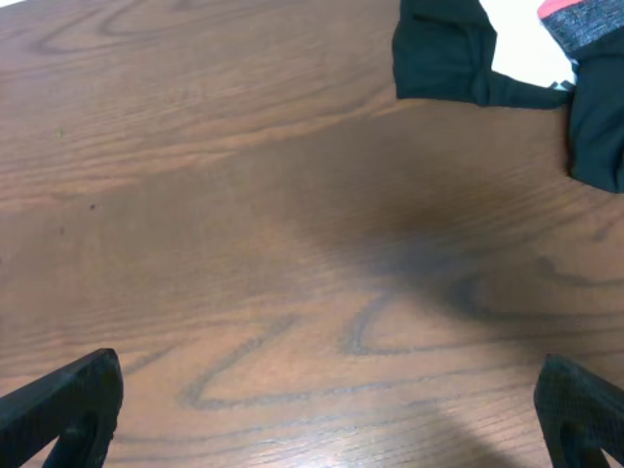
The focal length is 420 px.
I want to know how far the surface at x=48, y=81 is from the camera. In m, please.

0.535 metres

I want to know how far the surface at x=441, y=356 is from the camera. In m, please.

0.330 metres

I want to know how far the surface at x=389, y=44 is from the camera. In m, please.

0.458 metres

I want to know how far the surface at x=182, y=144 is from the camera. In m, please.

0.457 metres

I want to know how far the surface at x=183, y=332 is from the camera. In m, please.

0.378 metres

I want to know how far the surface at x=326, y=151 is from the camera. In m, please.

0.421 metres

